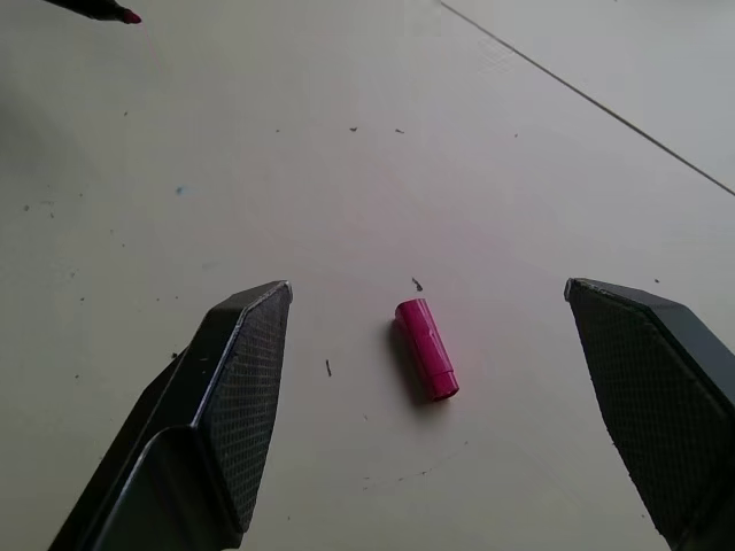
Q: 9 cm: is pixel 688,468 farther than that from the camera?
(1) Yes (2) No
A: (2) No
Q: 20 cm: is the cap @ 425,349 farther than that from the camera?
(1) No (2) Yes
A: (1) No
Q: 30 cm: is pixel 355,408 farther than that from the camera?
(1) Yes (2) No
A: (2) No
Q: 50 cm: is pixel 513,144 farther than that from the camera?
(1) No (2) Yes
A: (1) No
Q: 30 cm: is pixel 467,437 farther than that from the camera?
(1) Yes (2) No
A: (2) No
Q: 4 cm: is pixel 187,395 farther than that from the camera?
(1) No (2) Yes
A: (2) Yes
